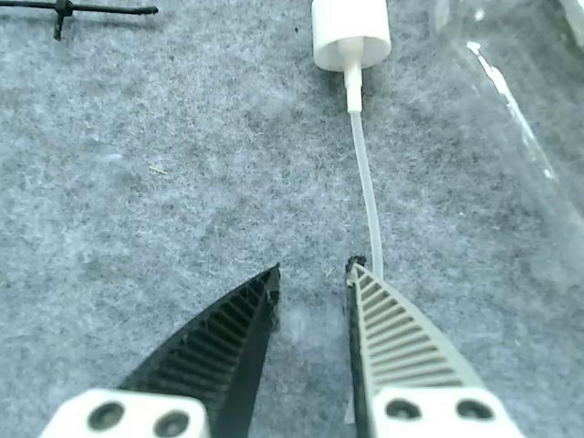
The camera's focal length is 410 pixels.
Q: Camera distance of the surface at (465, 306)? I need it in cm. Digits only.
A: 12.5
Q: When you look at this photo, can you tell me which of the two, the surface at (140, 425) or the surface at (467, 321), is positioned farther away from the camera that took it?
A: surface at (467, 321)
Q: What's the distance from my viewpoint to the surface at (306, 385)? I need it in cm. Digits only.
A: 12.8
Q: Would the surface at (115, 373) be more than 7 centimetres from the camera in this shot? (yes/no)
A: yes
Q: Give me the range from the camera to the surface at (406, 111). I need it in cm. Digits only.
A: 13.0
